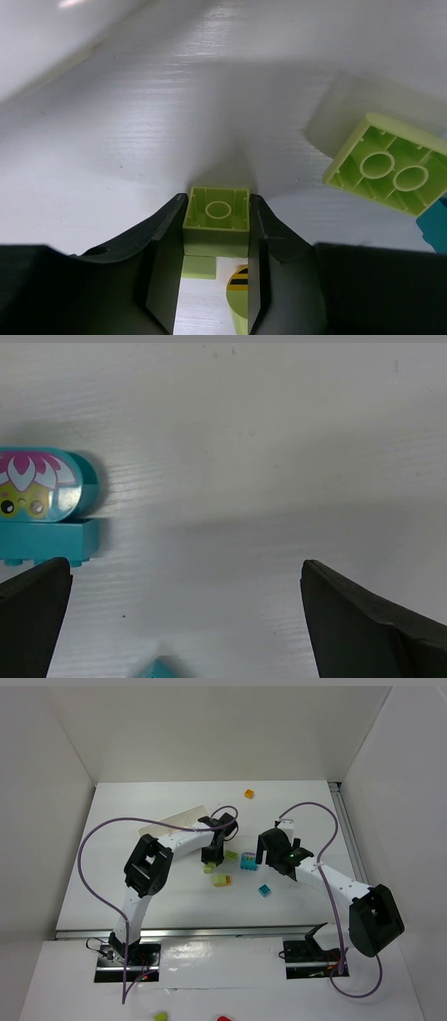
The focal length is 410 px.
pixel (275, 565) camera depth: 0.240 m
pixel (275, 565) ↔ the tabletop at pixel (273, 427) distance: 0.080 m
camera range to the tabletop at pixel (273, 427): 0.234 m
the large cyan block at pixel (31, 504) depth: 0.199 m
lens-to-pixel (136, 355) distance: 0.227 m
pixel (164, 532) distance from lens: 0.234 m
